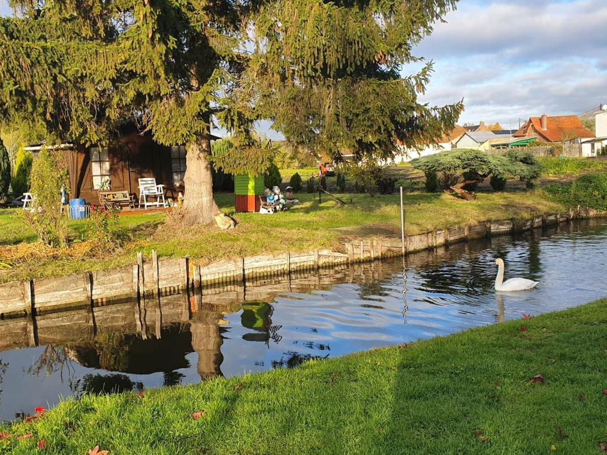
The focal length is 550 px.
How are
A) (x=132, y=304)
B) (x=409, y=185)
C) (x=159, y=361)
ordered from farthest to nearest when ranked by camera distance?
(x=409, y=185), (x=132, y=304), (x=159, y=361)

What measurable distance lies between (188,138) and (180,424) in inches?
439

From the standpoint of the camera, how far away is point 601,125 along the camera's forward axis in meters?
73.6

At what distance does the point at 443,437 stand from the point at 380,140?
13.0m

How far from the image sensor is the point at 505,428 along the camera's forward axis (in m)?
4.42

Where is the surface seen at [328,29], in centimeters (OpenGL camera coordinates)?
(61, 489, -1377)

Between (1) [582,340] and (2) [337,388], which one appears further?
(1) [582,340]

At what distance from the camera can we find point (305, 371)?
21.0 ft

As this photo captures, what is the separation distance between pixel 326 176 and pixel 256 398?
1269 inches

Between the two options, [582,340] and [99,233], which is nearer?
[582,340]

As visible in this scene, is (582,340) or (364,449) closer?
(364,449)

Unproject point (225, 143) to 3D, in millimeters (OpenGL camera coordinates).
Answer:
(-4523, 4863, -32118)

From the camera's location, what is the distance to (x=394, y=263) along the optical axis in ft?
53.7

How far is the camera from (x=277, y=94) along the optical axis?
595 inches

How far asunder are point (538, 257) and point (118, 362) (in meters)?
12.6

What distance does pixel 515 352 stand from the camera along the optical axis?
6495mm

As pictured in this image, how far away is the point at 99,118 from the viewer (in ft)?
57.3

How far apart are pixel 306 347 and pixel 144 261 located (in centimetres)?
567

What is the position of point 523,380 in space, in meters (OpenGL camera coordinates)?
(2.16, -1.51, -5.49)

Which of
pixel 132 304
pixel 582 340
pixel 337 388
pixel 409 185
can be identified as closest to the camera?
pixel 337 388

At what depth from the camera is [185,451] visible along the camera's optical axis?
426 cm

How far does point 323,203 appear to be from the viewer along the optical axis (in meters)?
24.1

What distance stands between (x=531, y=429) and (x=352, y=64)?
479 inches
